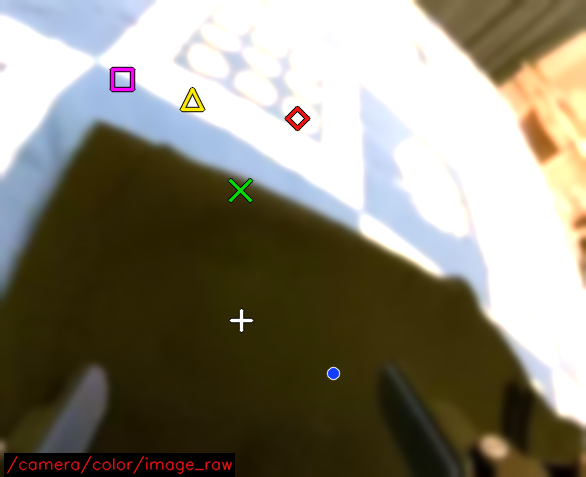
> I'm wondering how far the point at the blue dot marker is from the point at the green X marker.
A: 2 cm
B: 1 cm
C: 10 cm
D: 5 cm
C
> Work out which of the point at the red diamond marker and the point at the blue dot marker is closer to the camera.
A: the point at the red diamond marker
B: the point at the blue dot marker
B
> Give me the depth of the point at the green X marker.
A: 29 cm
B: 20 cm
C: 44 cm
B
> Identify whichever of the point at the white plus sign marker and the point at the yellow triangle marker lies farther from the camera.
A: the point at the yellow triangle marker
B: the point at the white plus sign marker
A
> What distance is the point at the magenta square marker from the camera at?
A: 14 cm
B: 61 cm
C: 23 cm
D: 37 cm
C
